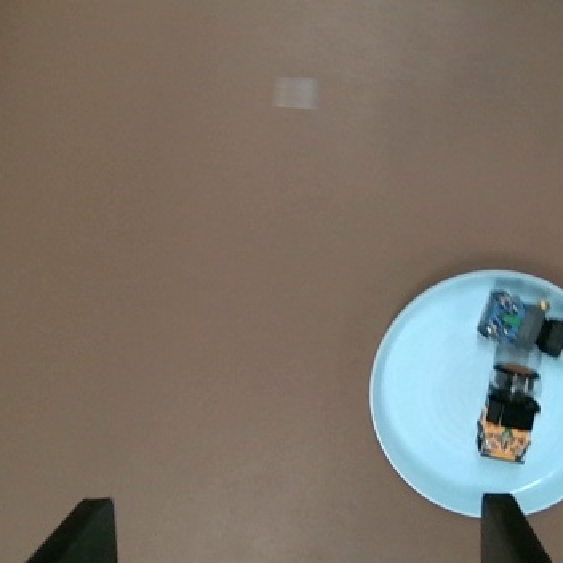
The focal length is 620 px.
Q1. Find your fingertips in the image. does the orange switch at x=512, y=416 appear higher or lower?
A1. The orange switch at x=512, y=416 is higher in the image.

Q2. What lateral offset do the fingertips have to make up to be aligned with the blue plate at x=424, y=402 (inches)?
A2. Roughly 3 inches to the right.

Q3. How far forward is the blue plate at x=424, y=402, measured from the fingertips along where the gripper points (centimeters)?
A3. 30 centimeters or so.

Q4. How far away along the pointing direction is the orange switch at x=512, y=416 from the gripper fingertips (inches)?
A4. About 11 inches along the axis.

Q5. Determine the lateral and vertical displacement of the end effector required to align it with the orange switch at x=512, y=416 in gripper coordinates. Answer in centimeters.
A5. Shift 13 centimeters to the right and 6 centimeters down.

